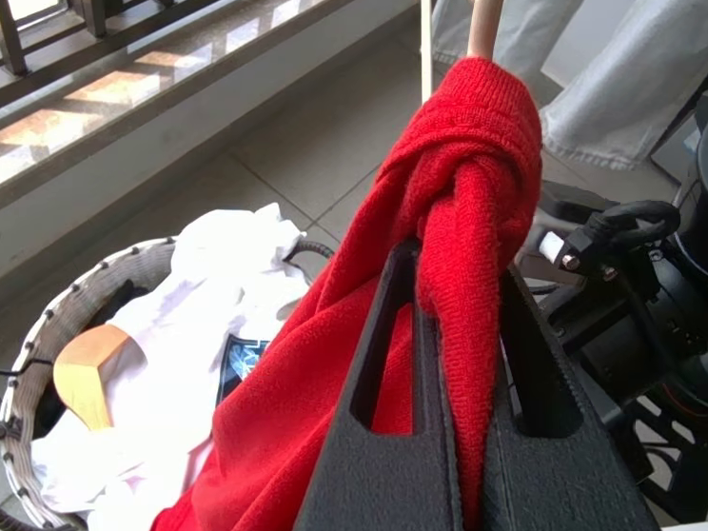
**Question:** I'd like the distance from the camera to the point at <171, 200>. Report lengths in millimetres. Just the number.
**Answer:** 1205

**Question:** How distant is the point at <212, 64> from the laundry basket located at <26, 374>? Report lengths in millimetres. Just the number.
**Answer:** 594

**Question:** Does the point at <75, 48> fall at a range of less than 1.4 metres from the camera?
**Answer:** yes

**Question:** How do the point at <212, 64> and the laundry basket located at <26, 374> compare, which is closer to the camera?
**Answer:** laundry basket located at <26, 374>

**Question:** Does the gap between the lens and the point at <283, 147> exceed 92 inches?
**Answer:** no

